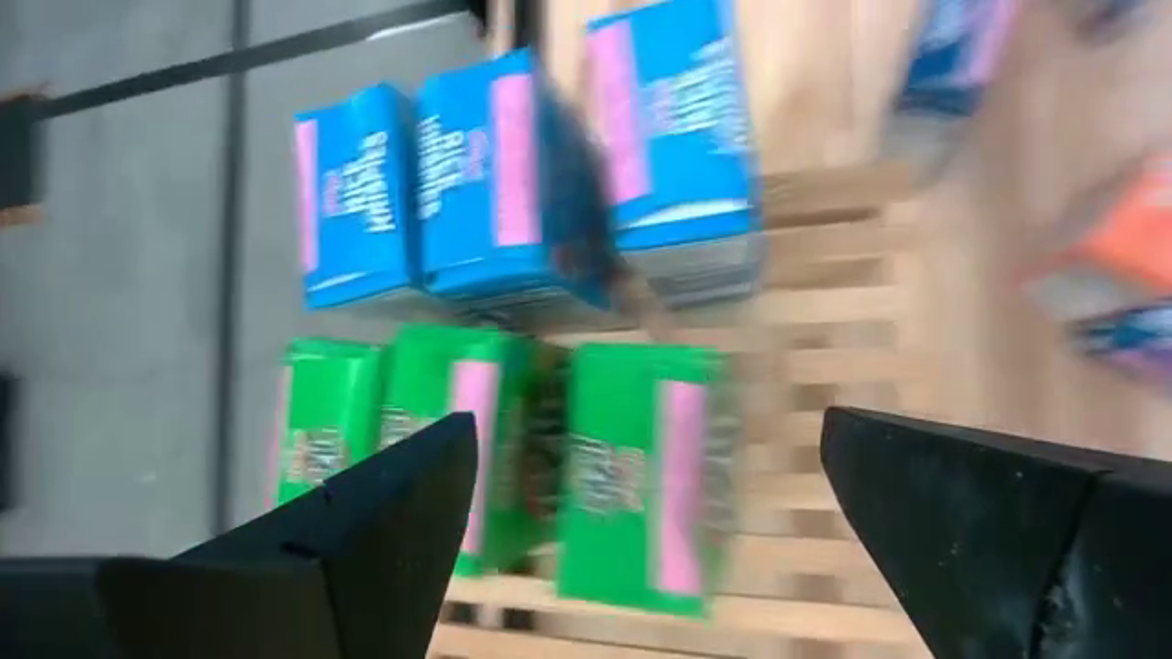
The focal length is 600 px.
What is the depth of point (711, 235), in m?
0.156
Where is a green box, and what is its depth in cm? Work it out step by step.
Position in the image: (645, 524)
Edge pixels: (638, 607), (661, 346)
Apparent span = √((661 - 638)² + (607 - 346)²) = 262 px
Real span ≈ 6.7 cm
Depth = focal length × real span / apparent span = 600 × 6.7 / 262 = 15.3 cm
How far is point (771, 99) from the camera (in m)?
0.447
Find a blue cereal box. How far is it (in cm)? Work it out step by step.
Position in the image: (665, 55)
Edge pixels: (607, 163), (750, 142)
Apparent span = √((750 - 607)² + (163 - 142)²) = 145 px
Real span ≈ 3.9 cm
Depth = focal length × real span / apparent span = 600 × 3.9 / 145 = 16.1 cm
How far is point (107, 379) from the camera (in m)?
1.863
